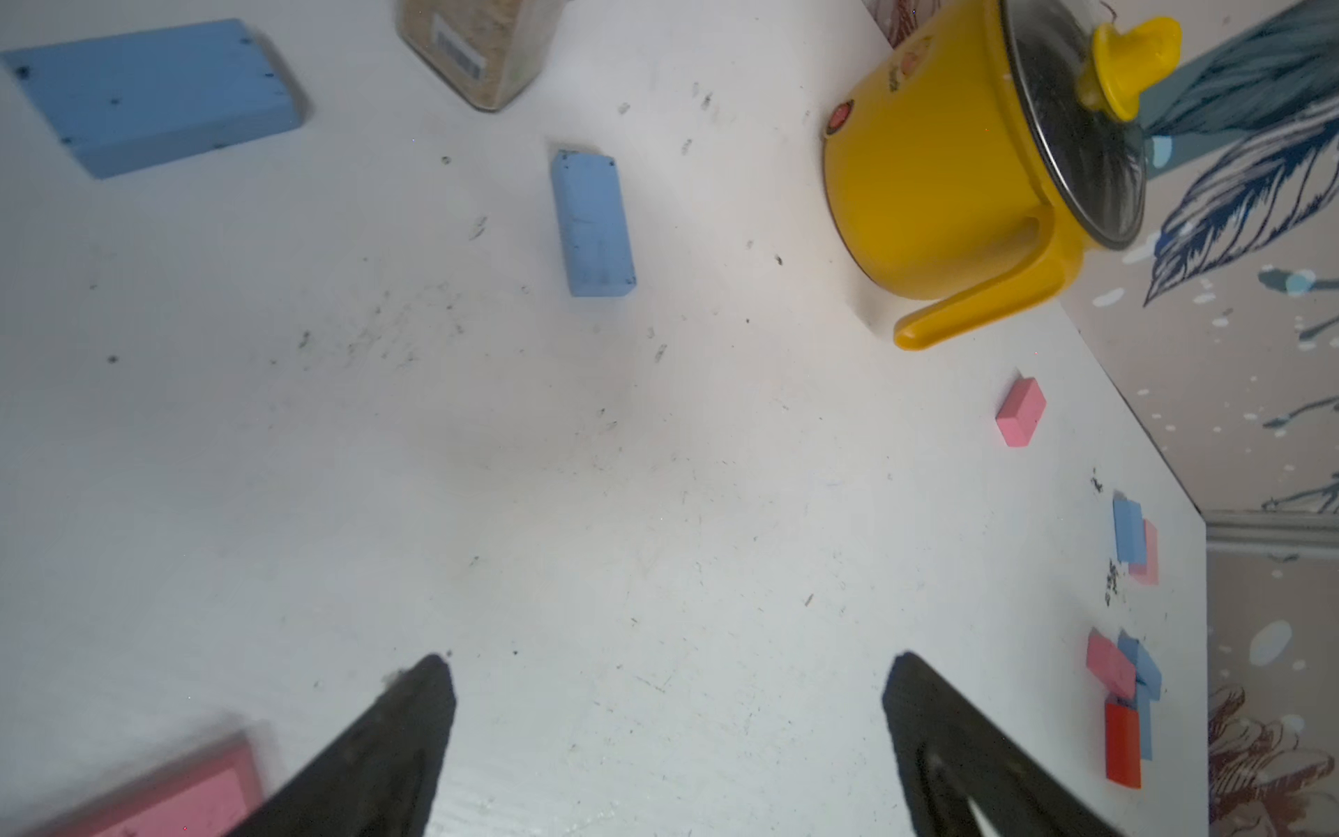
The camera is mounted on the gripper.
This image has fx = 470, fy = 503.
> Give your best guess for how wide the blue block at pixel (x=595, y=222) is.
It's about 3.2 centimeters across.
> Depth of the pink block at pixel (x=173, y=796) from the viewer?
That's 12.7 centimeters.
